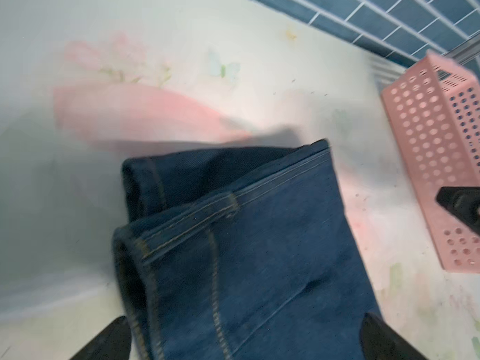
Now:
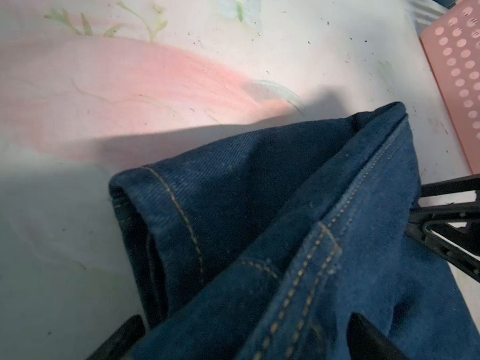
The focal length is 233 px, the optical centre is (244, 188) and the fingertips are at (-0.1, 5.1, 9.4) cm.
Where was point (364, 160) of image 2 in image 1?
[278, 169]
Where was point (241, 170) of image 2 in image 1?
[204, 170]
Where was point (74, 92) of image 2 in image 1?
[110, 113]
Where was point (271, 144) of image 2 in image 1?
[227, 157]
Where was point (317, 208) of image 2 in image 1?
[233, 187]
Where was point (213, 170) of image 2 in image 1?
[185, 166]
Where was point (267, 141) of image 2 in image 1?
[225, 154]
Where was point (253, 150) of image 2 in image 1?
[213, 158]
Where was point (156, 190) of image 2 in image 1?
[147, 167]
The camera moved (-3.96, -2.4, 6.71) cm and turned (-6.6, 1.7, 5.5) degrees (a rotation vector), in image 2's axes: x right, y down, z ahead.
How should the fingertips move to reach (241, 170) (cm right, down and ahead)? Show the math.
Match in image 1: (204, 170)
Lens distortion: small
With the camera's turn undone = (204, 170) rotated by (6.6, -1.7, -5.5) degrees = (193, 147)
Disparity in x = 193 - 241 = -48 px
Pixels from centre = 193 - 244 = -51 px
Depth = (focal length * move right - pixels from centre * move ahead) / disparity = (233 * (-3.96) - (-51) * 6.71) / (-48) = (-922.68 - (-342.21)) / (-48) = -580.47 / (-48) = 12.1 cm
Right of the camera = (x - centre x) * depth / focal length = (241 - 244) * 12.1 / 233 = -0.2 cm
Down from the camera = (y - centre y) * depth / focal length = (170 - 188) * 12.1 / 233 = -0.9 cm
Offset = (right, down, depth) - fingertips = (-0.2, -0.9, 12.1) - (-0.1, 5.1, 9.4) = (-0.1, -6.0, 2.7) cm
Is that point where the fingertips would close? no
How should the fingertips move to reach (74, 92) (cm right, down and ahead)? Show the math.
Match in image 1: (110, 113)
Lens distortion: small, but non-square pixels can throw off triangulation
Estimated depth ≈ 10.6 cm
Right of the camera ≈ -7.7 cm
Down from the camera ≈ -4.1 cm
Offset = (right, down, depth) - fingertips = (-7.7, -4.1, 10.6) - (-0.1, 5.1, 9.4) = (-7.6, -9.2, 1.2) cm
Is that point where the fingertips would close? no
